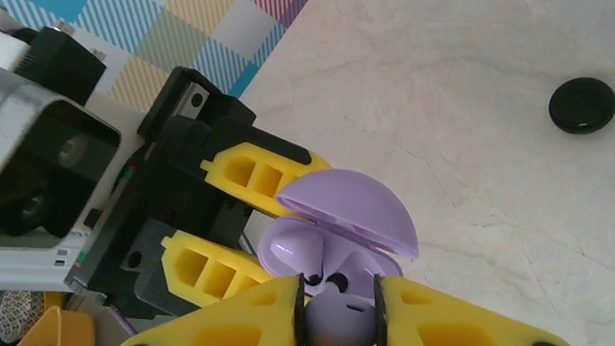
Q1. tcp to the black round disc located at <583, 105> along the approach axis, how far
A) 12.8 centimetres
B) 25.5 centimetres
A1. B)

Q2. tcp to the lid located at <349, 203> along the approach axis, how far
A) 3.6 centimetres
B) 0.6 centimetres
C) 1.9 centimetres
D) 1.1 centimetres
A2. A)

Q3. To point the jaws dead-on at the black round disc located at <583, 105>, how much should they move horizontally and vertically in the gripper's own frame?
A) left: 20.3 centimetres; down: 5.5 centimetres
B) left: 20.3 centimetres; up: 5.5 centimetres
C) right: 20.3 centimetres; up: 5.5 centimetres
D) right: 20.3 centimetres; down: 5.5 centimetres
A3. D)

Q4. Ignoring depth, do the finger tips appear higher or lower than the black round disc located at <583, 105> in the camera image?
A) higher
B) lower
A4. B)

